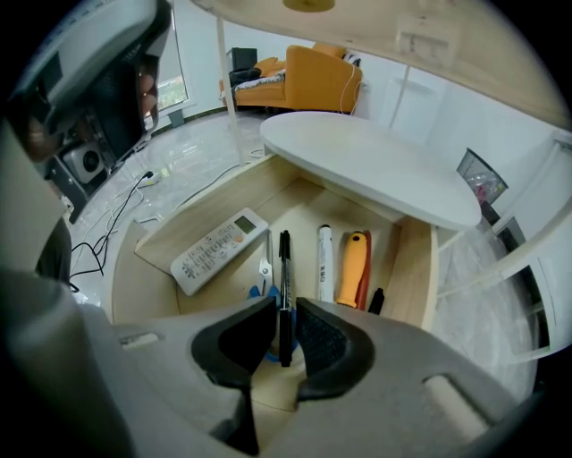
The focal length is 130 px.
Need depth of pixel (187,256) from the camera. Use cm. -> 14.0
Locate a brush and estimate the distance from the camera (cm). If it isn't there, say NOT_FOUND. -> NOT_FOUND
